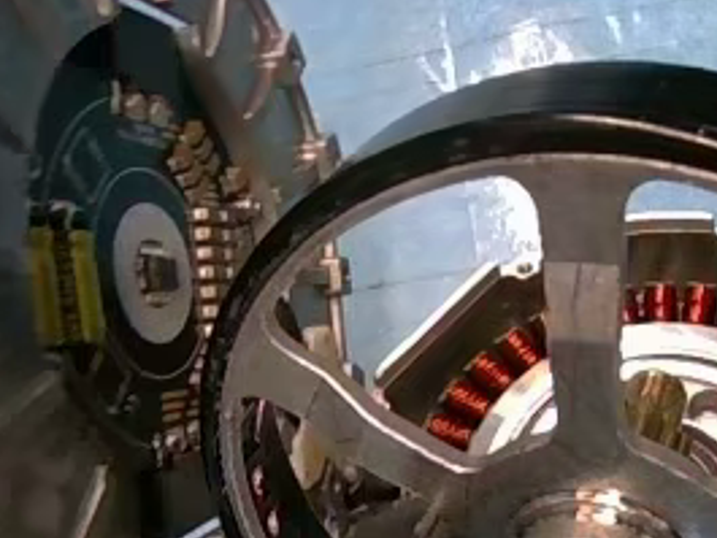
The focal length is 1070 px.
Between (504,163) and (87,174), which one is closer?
(504,163)

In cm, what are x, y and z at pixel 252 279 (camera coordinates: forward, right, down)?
(11.7, -1.1, 0.2)

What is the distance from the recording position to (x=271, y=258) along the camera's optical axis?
0.376 feet

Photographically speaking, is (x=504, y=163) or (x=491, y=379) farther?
(x=491, y=379)

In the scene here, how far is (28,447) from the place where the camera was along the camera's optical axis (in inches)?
3.80

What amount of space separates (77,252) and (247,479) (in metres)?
0.030

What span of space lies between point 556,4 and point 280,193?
0.131 m

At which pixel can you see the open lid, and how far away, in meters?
[44, 250], 0.106 meters

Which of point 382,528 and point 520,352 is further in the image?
point 520,352

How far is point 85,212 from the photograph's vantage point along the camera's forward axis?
0.115 meters

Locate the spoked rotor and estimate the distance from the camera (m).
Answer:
[653,506], 0.094 m

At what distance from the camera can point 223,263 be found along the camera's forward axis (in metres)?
0.137

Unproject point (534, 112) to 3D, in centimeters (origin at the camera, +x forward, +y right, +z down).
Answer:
(8.5, 1.4, -1.2)

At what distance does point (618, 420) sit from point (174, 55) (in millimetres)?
72

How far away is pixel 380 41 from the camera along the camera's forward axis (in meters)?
0.260

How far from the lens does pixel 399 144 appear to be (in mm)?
97

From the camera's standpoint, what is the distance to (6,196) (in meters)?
0.101

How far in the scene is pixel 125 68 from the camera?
12.5cm
